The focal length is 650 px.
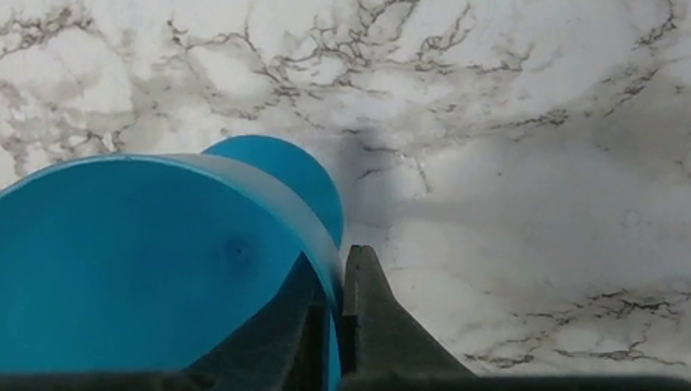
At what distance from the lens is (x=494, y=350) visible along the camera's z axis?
0.279 metres

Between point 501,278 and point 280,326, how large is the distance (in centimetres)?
19.5

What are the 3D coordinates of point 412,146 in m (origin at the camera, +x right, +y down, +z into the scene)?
(0.030, -0.022, 0.287)

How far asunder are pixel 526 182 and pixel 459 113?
0.133ft

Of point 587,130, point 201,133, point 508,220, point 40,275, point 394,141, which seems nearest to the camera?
point 40,275

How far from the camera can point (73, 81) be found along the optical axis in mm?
396

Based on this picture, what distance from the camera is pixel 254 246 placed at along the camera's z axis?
19.0cm

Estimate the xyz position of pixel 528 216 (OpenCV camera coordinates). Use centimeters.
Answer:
(7.6, 0.9, 26.4)

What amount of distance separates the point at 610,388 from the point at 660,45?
23.3 centimetres

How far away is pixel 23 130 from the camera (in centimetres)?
42.6

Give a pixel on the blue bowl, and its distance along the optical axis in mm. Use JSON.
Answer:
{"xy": [107, 260], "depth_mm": 168}

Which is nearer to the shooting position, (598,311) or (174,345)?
(174,345)

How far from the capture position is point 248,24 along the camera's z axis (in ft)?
1.066

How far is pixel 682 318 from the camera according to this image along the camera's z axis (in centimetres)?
23.9

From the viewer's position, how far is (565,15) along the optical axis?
0.812 ft

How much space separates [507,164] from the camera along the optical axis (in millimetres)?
266

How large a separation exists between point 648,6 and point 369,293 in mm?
185
